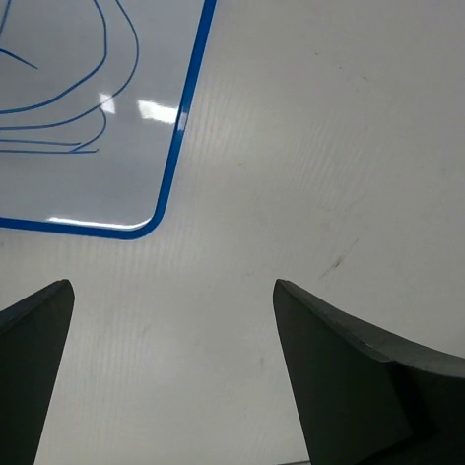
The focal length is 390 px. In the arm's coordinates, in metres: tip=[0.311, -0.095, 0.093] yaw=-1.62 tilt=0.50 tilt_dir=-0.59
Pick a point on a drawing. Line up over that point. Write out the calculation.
Drawing: at (17, 128)
Spot straight below the gripper: (133, 208)
Gap right in the picture ~ -0.055 m
Gap up in the picture ~ 0.049 m
Picture right, in the arm's axes = (cos(yaw), sin(yaw)) = (cos(-1.62), sin(-1.62)) = (-0.049, -0.999)
Picture up, in the arm's axes = (-sin(yaw), cos(yaw)) = (0.999, -0.049)
Move = gap right * picture right + gap up * picture up = -0.055 * (-0.049, -0.999) + 0.049 * (0.999, -0.049) = (0.052, 0.053) m
New position = tip + move = (0.311, -0.095) + (0.052, 0.053) = (0.363, -0.042) m
Distance to move = sqrt(0.052**2 + 0.053**2) = 0.074 m
Lined up to begin with (within 0.02 m)? 0.074 >= 0.02, so no
